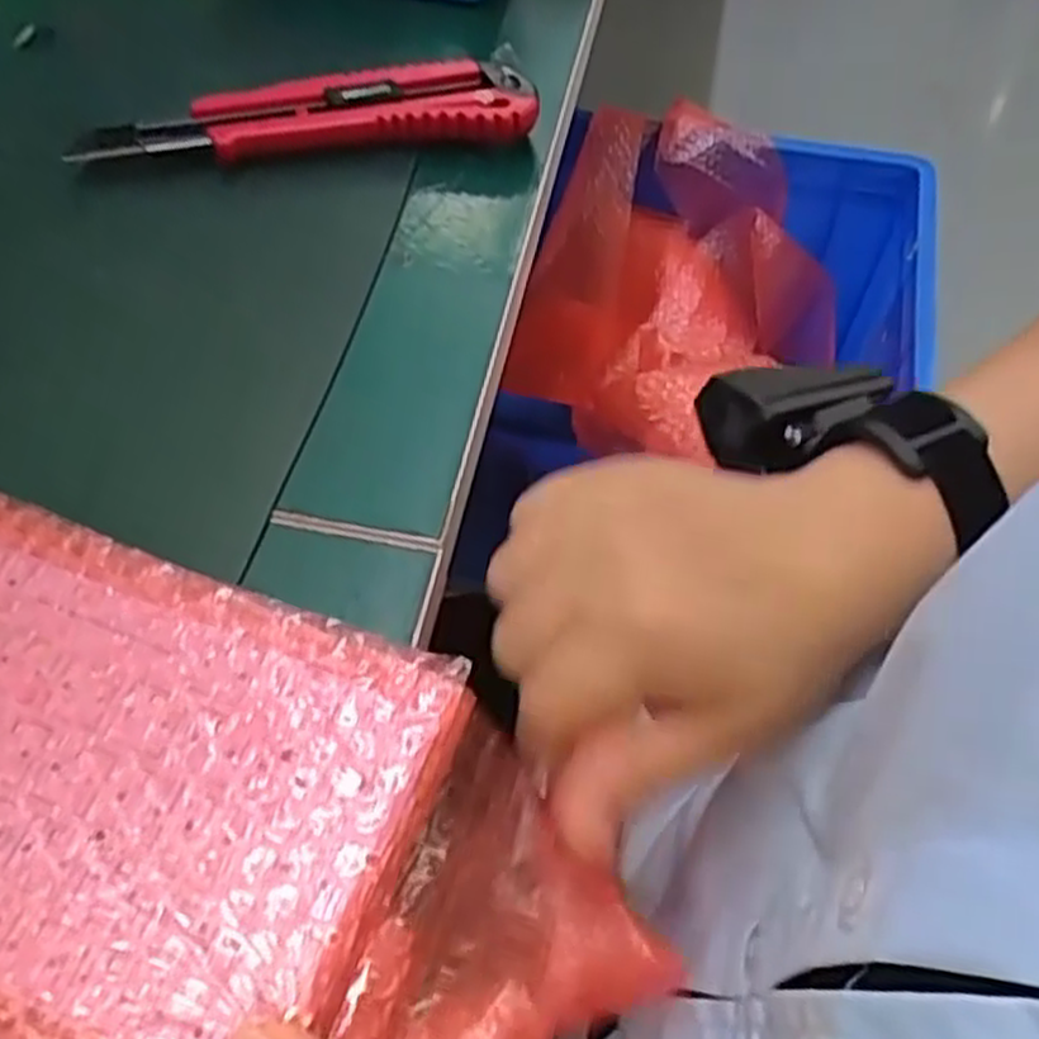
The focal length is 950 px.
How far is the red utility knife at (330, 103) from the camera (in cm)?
38.3
